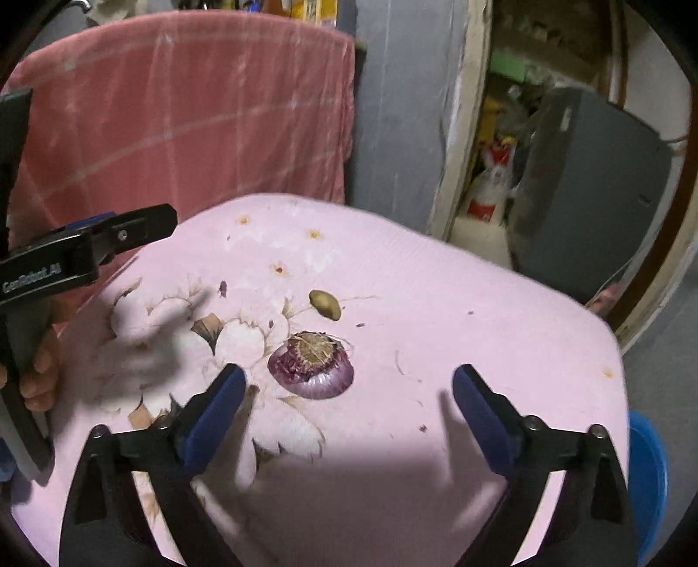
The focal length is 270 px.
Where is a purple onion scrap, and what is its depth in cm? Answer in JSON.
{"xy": [311, 365], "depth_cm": 13.0}
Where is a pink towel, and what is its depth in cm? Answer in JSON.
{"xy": [195, 111], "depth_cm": 20.4}
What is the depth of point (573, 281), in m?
0.810
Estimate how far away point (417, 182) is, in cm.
57.6
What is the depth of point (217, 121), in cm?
23.8
